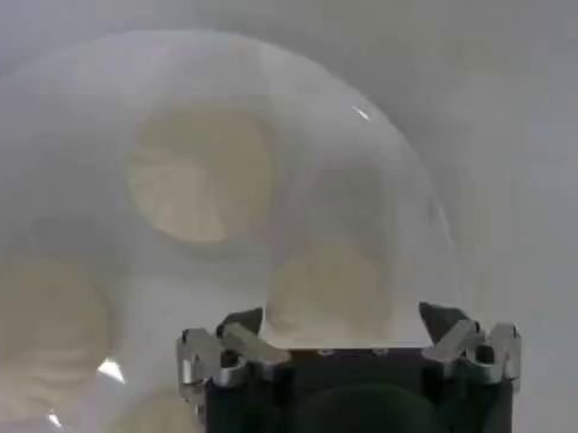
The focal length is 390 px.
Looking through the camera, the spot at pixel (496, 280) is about 27.1 cm away.
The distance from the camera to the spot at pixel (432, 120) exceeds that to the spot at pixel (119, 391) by 4.6 cm.
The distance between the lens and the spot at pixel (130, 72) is 21.9 cm.
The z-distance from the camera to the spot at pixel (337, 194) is 24.5 cm.
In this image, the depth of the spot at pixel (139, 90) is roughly 22.2 cm.
